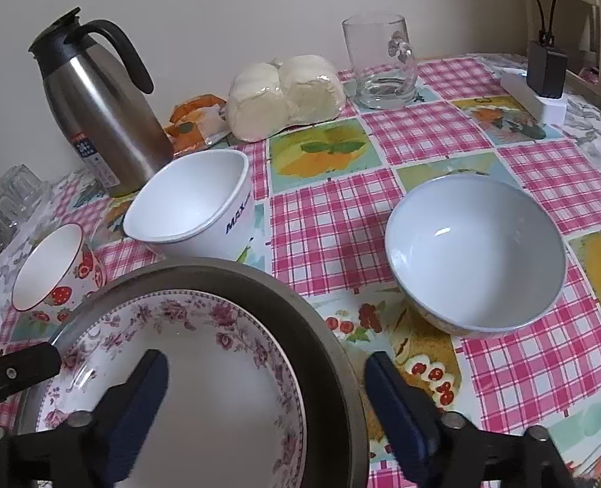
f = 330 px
Operator: how far away is the metal pan at pixel (326,349) from the camera in this shot
Answer in inches. Roughly is fine. Tell me briefly.
Robot: Close to 6 inches.
Operator: What distance separates point (306,87) from the camera, in inches? Roughly is fine. Tell me briefly.
Robot: Somewhere near 14 inches.
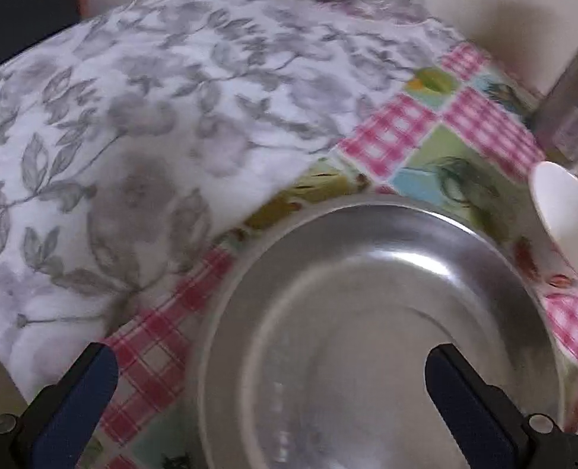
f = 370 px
Operator: how far away is point (543,88) from the camera in this shot
Answer in inches. Roughly is fine. Tell me briefly.
Robot: Close to 18 inches.
Operator: What distance separates the grey floral cloth at pixel (129,143) from the camera, in inches? Roughly is fine. Tell me briefly.
Robot: Somewhere near 10 inches.
